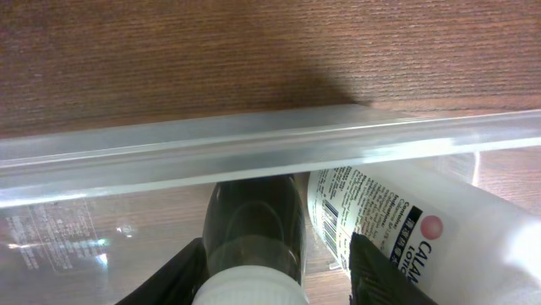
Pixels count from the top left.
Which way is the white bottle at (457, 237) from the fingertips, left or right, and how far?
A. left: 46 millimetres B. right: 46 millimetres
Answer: B.
